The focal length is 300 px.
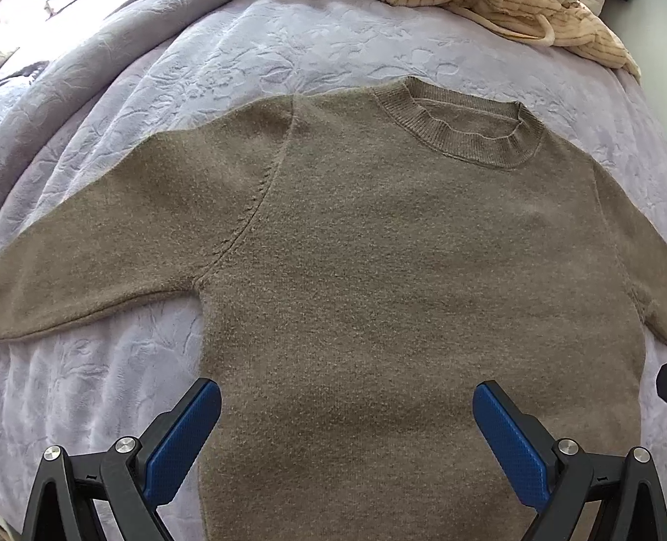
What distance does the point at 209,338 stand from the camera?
18.3cm

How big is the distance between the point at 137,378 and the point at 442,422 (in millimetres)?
217

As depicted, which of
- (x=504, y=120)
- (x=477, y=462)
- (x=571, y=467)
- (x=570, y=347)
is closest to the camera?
(x=571, y=467)

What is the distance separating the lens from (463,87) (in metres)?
0.25

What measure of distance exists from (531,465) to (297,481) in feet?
0.50

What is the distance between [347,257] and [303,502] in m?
0.17

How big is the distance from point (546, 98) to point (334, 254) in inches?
13.13

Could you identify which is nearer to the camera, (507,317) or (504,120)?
(507,317)

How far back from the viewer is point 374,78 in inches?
10.10

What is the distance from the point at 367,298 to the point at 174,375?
146 millimetres

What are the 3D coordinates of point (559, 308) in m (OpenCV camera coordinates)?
(0.183, 0.027, 0.194)

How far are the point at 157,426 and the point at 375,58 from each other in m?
0.35

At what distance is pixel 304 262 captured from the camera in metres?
0.20

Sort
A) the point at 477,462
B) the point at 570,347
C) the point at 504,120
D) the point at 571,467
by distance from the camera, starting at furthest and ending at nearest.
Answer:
the point at 504,120 → the point at 570,347 → the point at 477,462 → the point at 571,467

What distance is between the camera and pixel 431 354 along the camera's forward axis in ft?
0.60

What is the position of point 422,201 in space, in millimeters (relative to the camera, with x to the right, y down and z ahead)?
(66, -52, 216)

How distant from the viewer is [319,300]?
19.5 cm

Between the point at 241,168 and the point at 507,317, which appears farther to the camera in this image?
the point at 241,168

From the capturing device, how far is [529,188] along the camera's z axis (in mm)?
230

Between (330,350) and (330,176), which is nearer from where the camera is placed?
(330,350)

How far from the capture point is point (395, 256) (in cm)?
20.4

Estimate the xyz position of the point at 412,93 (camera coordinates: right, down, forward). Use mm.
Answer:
(72, -169, 242)

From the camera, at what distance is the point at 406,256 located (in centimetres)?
20.4
